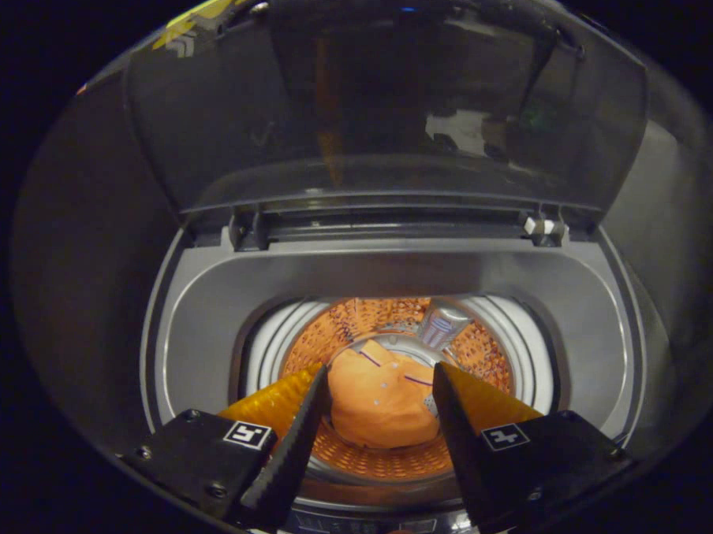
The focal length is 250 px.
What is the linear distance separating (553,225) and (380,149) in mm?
144

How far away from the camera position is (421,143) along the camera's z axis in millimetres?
142

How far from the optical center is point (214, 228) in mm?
198

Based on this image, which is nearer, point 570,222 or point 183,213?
point 570,222

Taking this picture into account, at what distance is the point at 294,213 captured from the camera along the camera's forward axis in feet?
0.604

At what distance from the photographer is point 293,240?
173 millimetres

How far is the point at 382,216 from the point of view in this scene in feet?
0.584

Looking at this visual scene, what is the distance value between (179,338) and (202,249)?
82 millimetres

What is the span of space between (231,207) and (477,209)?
190 mm

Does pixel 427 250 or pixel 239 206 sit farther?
pixel 239 206

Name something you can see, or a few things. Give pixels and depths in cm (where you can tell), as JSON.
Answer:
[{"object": "top-loading washing machine", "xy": [191, 328]}, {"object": "orange garment", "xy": [377, 404]}, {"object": "transparent lid", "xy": [380, 109]}, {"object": "perforated drum", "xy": [349, 328]}, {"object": "control panel strip", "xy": [364, 525]}, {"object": "lid hinges", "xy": [546, 228], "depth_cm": 14.9}]

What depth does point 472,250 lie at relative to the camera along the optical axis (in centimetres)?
15.2

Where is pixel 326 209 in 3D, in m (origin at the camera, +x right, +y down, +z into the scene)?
(-0.022, -0.048, 0.181)

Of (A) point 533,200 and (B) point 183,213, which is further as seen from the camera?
(B) point 183,213

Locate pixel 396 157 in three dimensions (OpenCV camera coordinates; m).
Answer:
(0.024, -0.084, 0.152)

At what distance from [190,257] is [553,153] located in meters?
0.295

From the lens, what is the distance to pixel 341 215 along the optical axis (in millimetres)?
182

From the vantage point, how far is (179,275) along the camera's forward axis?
167 mm
